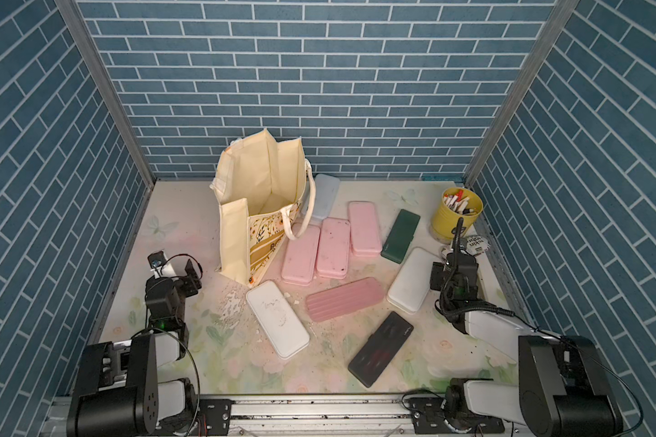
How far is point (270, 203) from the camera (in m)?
1.16
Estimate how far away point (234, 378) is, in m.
0.81
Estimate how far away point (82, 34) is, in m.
0.85
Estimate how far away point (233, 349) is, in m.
0.85
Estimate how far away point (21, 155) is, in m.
0.69
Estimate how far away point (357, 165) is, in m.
1.23
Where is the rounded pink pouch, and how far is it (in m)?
(333, 301), 0.925 m
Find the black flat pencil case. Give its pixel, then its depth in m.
(382, 345), 0.840 m
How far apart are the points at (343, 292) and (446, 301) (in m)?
0.30
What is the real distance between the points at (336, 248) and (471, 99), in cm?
61.7
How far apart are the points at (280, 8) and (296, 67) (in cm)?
15.5
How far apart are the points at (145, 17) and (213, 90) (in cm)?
24.0
